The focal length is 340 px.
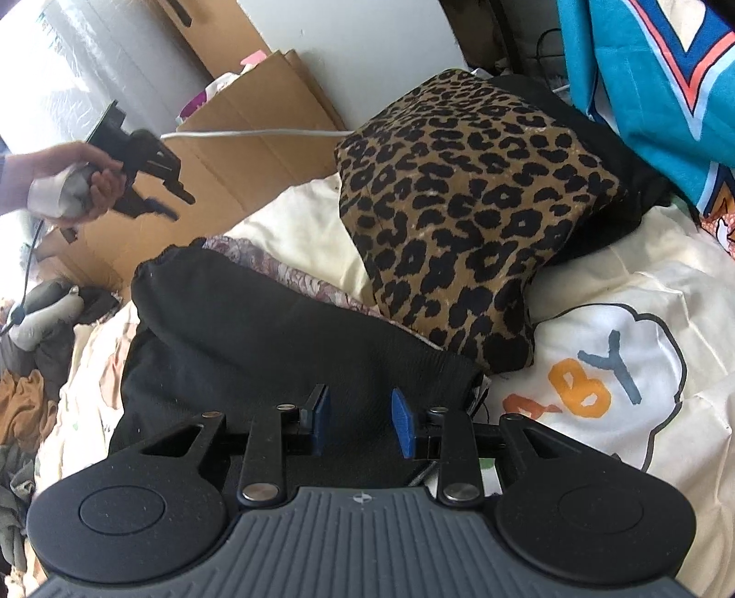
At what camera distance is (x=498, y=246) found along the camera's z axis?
20.3 cm

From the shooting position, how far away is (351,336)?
239 mm

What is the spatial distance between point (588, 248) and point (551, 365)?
0.093m

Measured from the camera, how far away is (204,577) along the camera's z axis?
0.033m

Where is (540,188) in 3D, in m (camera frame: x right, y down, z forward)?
(0.121, -0.083, 0.201)

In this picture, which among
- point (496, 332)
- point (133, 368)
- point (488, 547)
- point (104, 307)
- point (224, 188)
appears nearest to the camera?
point (488, 547)

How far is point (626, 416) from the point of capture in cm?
14.1

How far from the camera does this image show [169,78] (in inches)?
22.26

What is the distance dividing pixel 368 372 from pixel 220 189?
49.2 centimetres

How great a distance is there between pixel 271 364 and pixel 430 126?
0.247 meters

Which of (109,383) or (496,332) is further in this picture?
(109,383)

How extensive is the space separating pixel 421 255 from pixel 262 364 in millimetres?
165

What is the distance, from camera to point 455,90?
0.319m

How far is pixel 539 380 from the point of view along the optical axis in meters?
0.181

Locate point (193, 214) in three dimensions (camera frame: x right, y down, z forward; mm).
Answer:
(-338, -191, 597)

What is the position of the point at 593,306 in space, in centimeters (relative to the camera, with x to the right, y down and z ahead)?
(14.6, -0.2, 18.2)

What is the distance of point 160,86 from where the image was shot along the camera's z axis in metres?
0.543

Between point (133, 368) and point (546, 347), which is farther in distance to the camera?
point (133, 368)

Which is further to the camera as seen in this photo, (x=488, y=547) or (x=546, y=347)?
(x=546, y=347)

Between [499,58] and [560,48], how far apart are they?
5.57 inches

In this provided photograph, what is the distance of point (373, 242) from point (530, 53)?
54.2 cm

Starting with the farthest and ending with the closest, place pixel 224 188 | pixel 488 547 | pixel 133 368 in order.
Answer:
pixel 224 188 > pixel 133 368 > pixel 488 547

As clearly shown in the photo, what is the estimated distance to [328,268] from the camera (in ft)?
1.099
